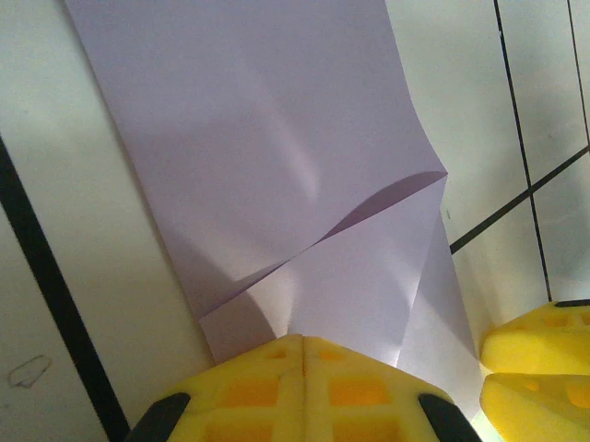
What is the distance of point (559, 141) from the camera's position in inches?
8.26

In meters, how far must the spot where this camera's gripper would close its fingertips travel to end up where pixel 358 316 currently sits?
0.025

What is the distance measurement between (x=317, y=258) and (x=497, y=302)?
0.349 feet

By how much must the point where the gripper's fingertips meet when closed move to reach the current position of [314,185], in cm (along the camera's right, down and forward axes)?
(0.5, -4.5, 0.8)

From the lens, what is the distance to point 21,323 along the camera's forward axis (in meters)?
0.063

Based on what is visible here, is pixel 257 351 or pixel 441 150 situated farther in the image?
pixel 441 150

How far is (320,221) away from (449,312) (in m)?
0.072

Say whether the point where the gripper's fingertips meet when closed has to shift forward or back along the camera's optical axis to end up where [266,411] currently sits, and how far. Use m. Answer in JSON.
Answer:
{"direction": "back", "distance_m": 0.034}

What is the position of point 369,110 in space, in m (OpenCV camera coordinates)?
(0.024, -0.036, 0.116)

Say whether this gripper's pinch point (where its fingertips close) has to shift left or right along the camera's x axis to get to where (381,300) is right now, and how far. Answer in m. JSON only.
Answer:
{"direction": "right", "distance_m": 0.027}

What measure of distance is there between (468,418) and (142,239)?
0.145 metres

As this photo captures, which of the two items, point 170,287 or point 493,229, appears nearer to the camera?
point 170,287

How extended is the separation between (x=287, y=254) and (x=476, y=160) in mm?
104

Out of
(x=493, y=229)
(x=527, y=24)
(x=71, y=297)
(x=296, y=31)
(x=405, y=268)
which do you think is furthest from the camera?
(x=527, y=24)

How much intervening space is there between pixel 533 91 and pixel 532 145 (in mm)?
29

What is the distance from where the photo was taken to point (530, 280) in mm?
182

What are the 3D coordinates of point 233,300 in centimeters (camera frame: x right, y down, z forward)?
(-1.4, 1.8, 8.6)

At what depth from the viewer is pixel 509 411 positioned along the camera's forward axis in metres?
0.120

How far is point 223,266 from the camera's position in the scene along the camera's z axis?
0.085 metres

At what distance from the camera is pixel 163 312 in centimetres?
7.7

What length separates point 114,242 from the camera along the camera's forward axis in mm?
72

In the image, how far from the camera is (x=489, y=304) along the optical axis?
0.517 feet

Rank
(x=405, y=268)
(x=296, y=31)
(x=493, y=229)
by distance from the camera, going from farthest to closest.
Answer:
1. (x=493, y=229)
2. (x=405, y=268)
3. (x=296, y=31)

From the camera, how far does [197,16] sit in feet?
0.272

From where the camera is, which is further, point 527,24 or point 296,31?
point 527,24

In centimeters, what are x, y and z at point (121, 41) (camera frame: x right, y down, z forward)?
(-3.5, -3.7, 7.3)
